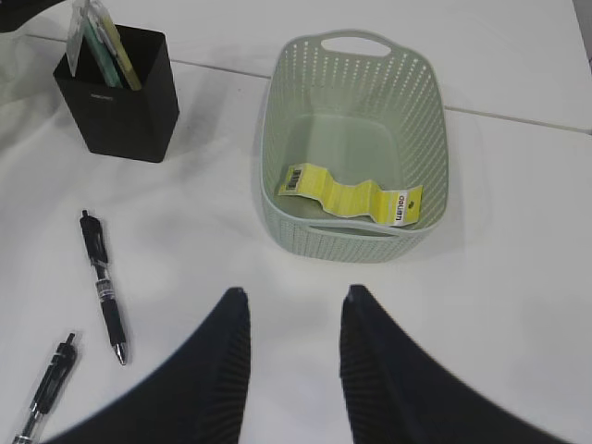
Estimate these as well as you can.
**Relative to the gripper, is the green basket at (x=422, y=119) on the left? (Y/N)**
N.

**Robot, how far are your fingertips from the yellow waste paper at (x=351, y=195)?**
About 330 millimetres.

**my fingertips and the holder at (x=116, y=93): how far apart?**
About 320 millimetres.

**After a 200 millimetres push forward along its pointing axis, is the end effector still shy of the green basket at (x=422, y=119)? (Y/N)**
Y.

